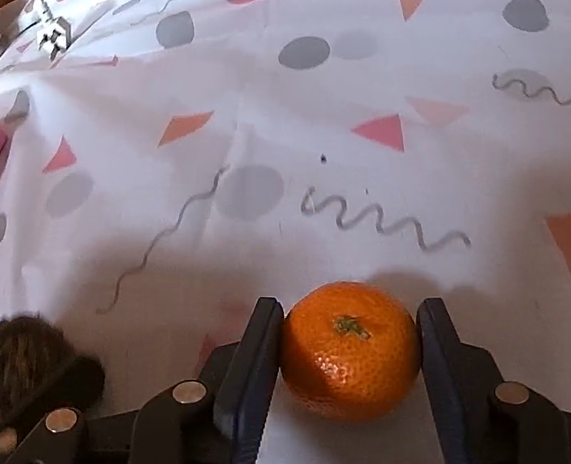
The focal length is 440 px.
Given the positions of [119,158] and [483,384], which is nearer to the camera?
[483,384]

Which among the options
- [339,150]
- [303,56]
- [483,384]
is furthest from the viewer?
[303,56]

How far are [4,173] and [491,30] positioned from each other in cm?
31.0

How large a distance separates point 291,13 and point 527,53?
14.6 cm

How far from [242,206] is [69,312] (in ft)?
0.285

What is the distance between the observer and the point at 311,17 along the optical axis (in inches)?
9.85

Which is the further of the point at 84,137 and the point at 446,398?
the point at 84,137

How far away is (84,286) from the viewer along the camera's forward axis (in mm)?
172

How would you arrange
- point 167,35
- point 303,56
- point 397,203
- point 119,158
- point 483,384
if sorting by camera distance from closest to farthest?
point 483,384 → point 397,203 → point 119,158 → point 303,56 → point 167,35

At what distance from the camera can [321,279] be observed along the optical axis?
0.152 m

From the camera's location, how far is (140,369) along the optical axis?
0.475 ft

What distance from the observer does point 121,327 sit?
15.7 centimetres

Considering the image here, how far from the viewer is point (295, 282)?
0.504 feet

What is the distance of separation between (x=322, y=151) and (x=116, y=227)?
3.89 inches

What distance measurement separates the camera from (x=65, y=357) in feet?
0.442

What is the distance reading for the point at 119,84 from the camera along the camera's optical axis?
0.258m

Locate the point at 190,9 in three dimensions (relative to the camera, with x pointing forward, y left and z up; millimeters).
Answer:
(270, 70, 150)

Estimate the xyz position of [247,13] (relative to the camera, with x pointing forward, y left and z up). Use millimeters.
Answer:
(257, 28, 139)

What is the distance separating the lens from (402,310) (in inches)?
4.39

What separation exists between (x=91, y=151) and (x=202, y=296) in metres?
0.123

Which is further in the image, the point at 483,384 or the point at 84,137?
the point at 84,137

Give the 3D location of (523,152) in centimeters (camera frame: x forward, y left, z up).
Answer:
(16.3, -10.0, 3.2)

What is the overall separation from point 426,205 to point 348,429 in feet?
0.286
